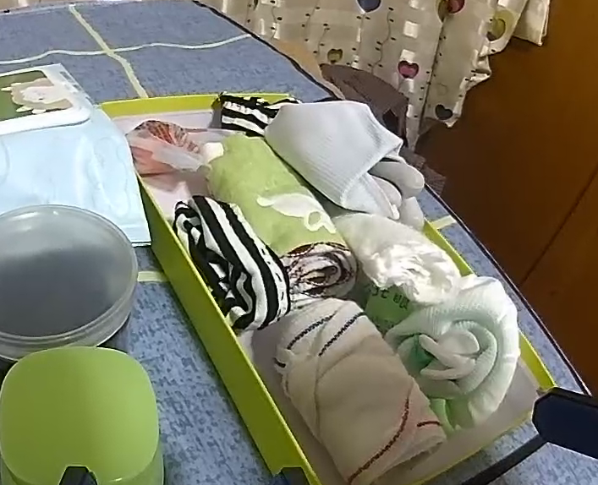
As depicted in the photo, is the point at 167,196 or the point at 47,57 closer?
the point at 167,196

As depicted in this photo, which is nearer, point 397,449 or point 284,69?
point 397,449

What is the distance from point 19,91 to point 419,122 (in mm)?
960

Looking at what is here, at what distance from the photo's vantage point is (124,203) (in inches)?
9.06

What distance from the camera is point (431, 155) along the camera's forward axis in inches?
46.53

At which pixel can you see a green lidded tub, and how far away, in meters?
(81, 434), 0.127 meters

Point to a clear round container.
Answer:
[43, 279]

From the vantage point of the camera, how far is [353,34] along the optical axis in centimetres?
96.4

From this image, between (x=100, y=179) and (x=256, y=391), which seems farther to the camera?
(x=100, y=179)

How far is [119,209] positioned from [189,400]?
0.302 feet

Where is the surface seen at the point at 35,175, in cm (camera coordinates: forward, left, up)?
(20.7, 11.3, 3.4)

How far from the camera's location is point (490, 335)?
0.225 m

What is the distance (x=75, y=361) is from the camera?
0.469 feet

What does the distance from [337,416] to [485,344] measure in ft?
0.271

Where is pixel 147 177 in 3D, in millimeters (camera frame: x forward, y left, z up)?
(290, 85, 39)

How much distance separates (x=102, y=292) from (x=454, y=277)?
0.151 meters

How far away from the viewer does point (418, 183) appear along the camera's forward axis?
0.277 meters

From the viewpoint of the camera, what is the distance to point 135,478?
0.125 metres

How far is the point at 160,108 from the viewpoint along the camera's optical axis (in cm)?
34.0
